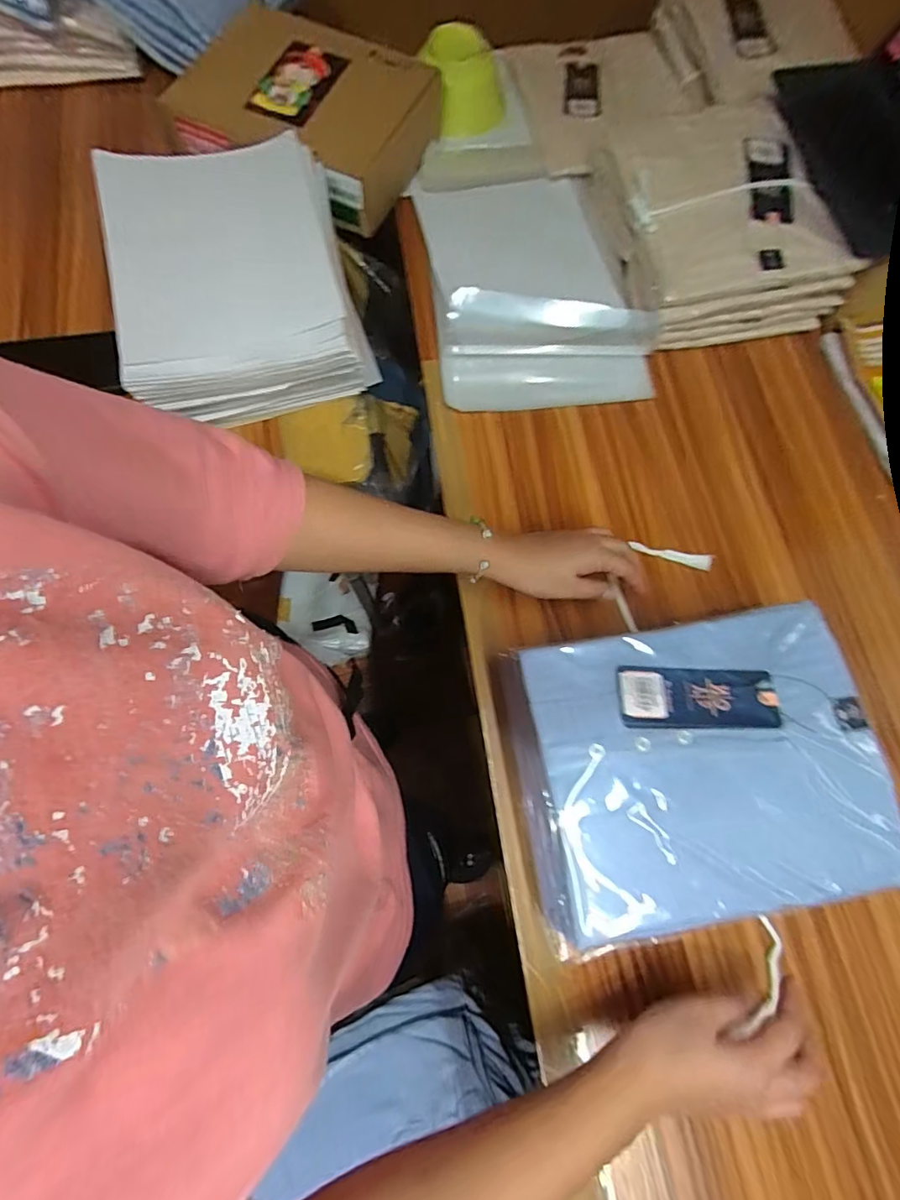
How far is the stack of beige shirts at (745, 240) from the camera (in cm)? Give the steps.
Edges: (682, 115), (770, 337)
Real span ≈ 27.2 cm
Apparent span = √((770 − 682)² + (337 − 115)²) = 239 px
Focal length ≈ 520 px
Depth = focal length × real span ÷ apparent span = 520 × 27.2 ÷ 239 = 59.2 cm
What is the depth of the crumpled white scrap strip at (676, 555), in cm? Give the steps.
Edges: (629, 548), (713, 563)
Real span ≈ 8.6 cm
Apparent span = √((713 − 629)² + (563 − 548)²) = 85 px
Depth = focal length × real span ÷ apparent span = 520 × 8.6 ÷ 85 = 52.6 cm
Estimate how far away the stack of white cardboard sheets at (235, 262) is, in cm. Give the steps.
Edges: (220, 152), (256, 420)
Real span ≈ 28.6 cm
Apparent span = √((256 − 220)² + (420 − 152)²) = 270 px
Depth = focal length × real span ÷ apparent span = 520 × 28.6 ÷ 270 = 55.1 cm
